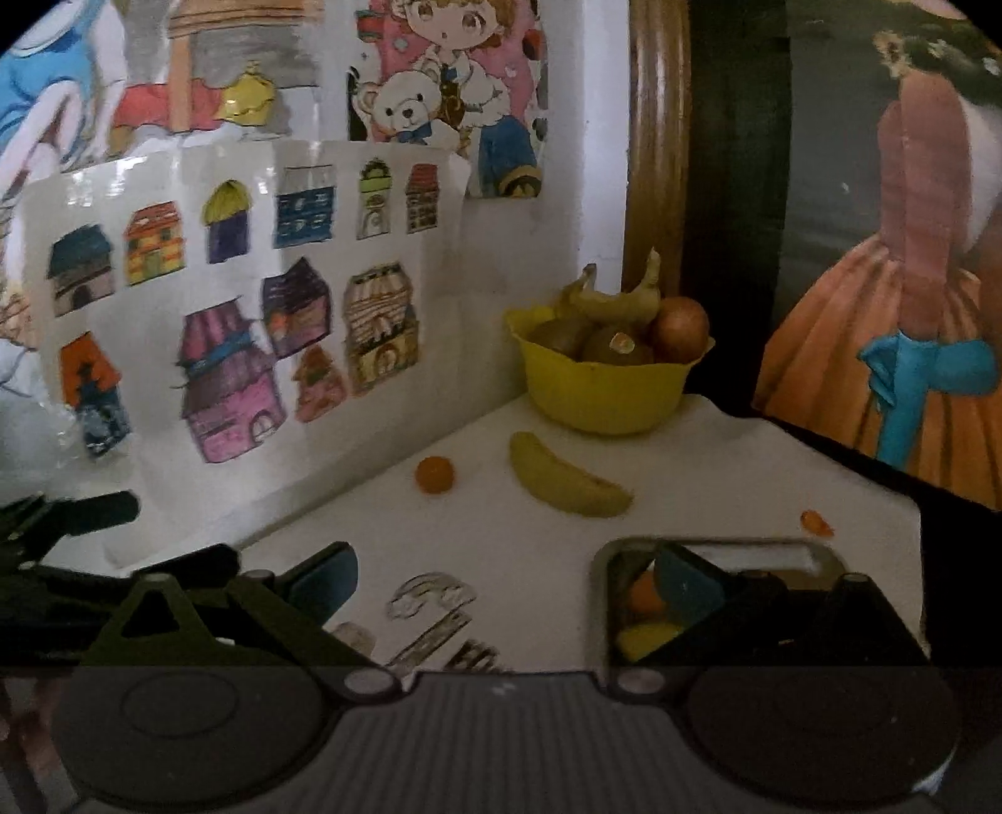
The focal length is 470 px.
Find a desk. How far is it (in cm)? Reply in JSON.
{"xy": [721, 476], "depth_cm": 41.1}
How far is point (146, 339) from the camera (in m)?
0.224
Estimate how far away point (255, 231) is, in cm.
25.5
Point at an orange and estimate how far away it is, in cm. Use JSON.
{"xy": [434, 473], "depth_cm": 38.5}
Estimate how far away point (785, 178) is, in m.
0.512
